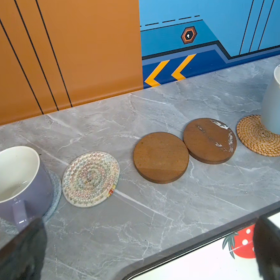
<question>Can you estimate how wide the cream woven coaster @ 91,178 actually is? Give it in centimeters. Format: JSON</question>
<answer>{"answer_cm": 10.4}</answer>
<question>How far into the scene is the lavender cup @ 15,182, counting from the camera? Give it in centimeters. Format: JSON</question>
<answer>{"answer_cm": 36.9}</answer>
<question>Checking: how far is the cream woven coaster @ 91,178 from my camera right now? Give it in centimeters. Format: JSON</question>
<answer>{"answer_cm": 39.1}</answer>
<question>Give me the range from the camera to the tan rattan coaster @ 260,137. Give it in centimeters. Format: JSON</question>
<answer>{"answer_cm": 45.3}</answer>
